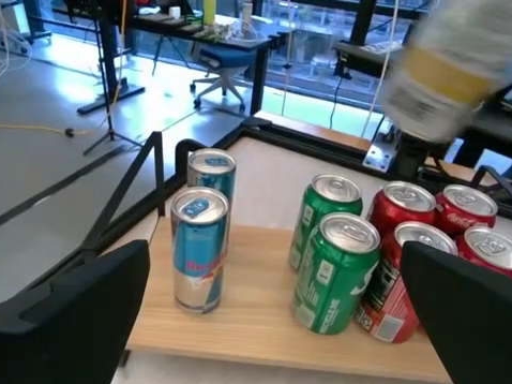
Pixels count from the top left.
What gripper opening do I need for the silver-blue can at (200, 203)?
4.6 centimeters

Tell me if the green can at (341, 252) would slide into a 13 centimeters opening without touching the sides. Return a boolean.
true

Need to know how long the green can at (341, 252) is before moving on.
12.4 centimeters

